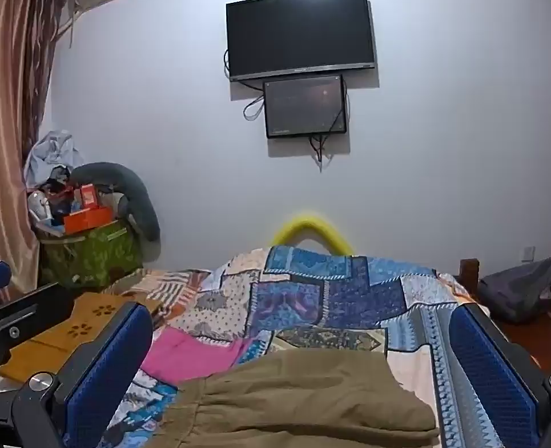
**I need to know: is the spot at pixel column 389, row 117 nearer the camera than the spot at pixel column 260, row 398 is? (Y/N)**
N

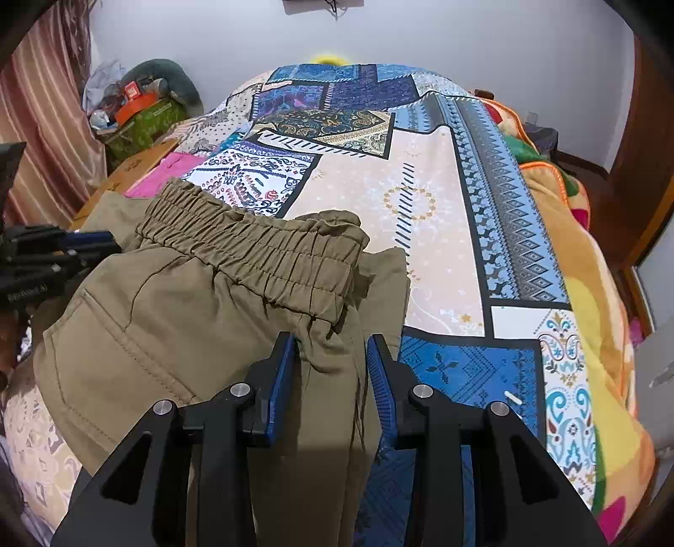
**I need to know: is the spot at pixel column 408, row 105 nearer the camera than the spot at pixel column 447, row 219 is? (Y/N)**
N

